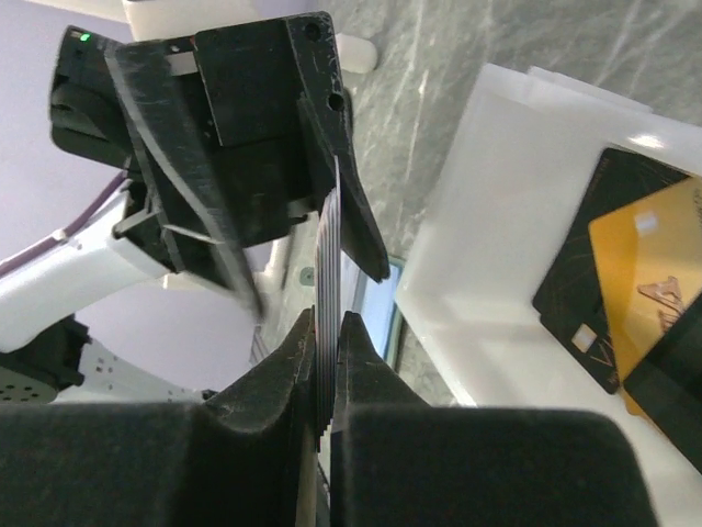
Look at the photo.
- Can you see whether point [282, 68] or point [373, 259] is farther from the camera?
- point [282, 68]
- i need the depth for point [132, 327]
- 88 cm
- Is point [116, 158] farther from the camera than point [620, 195]? Answer yes or no.
- yes
